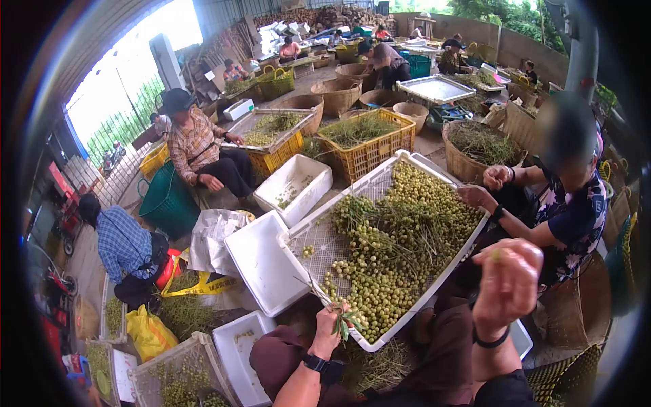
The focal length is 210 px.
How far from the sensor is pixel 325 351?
41.5cm

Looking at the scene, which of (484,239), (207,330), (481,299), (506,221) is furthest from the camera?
(207,330)

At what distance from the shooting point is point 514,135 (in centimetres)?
99.9

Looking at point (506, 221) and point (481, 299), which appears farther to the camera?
point (506, 221)

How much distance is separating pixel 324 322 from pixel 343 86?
2.615 metres

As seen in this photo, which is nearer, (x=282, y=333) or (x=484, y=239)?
(x=282, y=333)

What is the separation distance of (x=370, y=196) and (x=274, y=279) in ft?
2.192

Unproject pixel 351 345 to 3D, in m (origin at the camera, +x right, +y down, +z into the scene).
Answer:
(0.054, 0.560, 0.761)

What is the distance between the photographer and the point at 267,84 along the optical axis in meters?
2.762

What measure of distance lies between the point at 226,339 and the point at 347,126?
4.892ft

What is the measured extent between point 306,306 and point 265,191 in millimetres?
769

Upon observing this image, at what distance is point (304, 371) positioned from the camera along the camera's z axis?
1.220 feet

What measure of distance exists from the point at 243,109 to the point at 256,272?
9.424 feet

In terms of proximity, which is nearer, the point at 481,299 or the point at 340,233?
the point at 481,299

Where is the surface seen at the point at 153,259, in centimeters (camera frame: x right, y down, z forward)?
(-114.6, 28.0, 87.4)

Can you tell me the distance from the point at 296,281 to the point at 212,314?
54.0cm

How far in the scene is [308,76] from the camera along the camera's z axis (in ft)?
12.055

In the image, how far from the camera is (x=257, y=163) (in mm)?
1552

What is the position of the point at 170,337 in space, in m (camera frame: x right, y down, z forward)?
(-0.987, 0.722, 0.742)

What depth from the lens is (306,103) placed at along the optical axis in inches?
78.26

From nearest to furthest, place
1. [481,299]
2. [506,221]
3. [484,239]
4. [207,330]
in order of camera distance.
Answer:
[481,299] < [506,221] < [484,239] < [207,330]

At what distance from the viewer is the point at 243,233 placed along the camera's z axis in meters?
0.999

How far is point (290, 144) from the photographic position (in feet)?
5.105
